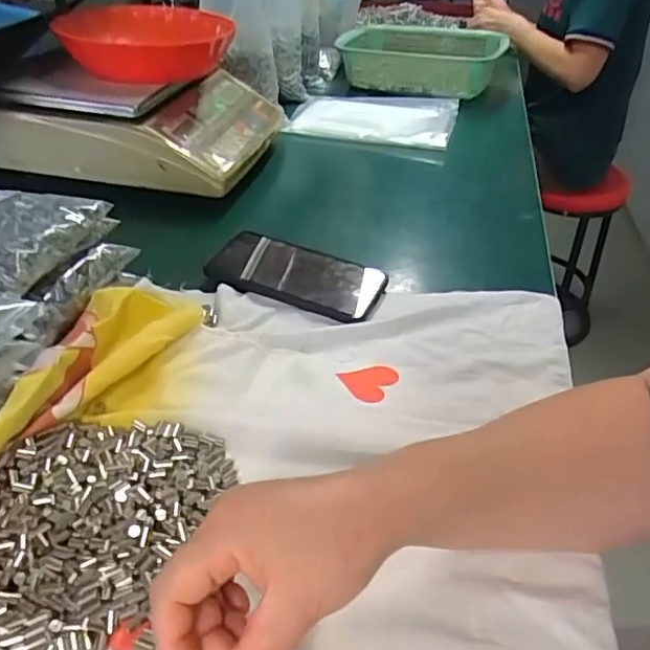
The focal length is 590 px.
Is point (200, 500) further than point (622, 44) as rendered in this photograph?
No

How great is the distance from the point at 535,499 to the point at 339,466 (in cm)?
13.9

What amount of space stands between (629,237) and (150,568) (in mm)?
1756

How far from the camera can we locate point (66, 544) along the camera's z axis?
0.335 meters

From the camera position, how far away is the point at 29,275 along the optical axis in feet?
1.341

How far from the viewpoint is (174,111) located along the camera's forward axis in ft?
2.292

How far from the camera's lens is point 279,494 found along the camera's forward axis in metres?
0.258

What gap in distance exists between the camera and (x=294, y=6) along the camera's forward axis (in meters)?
1.003

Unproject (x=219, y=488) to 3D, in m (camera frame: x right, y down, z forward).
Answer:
(-0.066, 0.102, 0.371)

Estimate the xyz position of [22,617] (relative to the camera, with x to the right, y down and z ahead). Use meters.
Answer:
(-0.153, 0.148, 0.305)

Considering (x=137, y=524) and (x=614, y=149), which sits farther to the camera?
(x=614, y=149)

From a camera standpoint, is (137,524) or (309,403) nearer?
(137,524)

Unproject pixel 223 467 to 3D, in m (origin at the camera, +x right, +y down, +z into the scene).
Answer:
(-0.066, 0.093, 0.385)

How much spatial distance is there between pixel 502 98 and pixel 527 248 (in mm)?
595

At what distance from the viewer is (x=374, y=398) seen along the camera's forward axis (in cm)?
44.5

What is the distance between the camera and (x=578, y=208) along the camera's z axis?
1447mm

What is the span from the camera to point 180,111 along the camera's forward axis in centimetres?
70.6

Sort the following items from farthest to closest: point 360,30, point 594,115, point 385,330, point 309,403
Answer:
1. point 594,115
2. point 360,30
3. point 385,330
4. point 309,403

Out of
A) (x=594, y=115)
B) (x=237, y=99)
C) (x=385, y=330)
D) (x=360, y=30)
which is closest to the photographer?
(x=385, y=330)

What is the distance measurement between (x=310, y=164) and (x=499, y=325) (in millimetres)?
424

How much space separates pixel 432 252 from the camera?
24.64 inches

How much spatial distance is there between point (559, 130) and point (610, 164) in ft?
0.621

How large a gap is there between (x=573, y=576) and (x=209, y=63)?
0.685 metres
